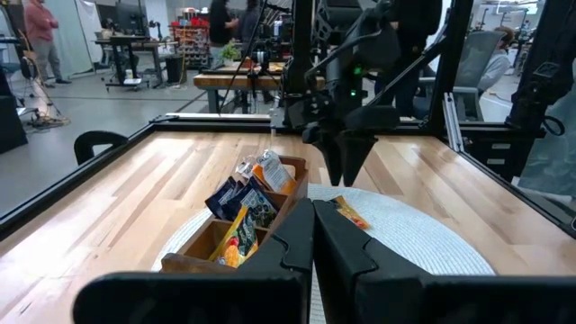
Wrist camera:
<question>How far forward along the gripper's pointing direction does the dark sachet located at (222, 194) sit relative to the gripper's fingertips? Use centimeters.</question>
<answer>~20.1cm</answer>
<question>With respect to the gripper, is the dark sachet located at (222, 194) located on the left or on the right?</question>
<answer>left</answer>
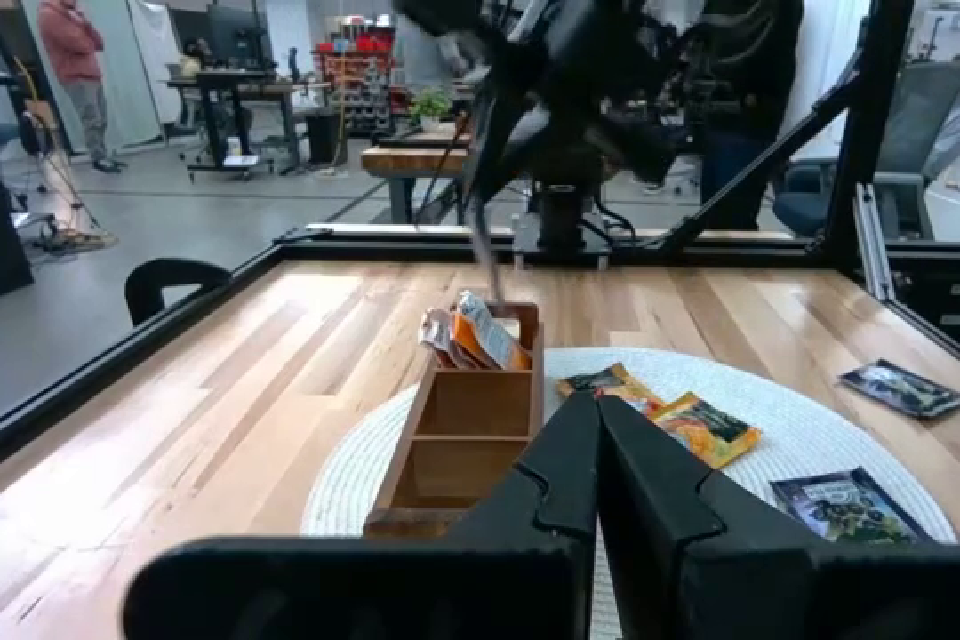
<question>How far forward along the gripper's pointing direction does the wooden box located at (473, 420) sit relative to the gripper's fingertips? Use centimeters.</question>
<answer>~23.9cm</answer>
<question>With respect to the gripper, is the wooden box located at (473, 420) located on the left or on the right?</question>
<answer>left</answer>
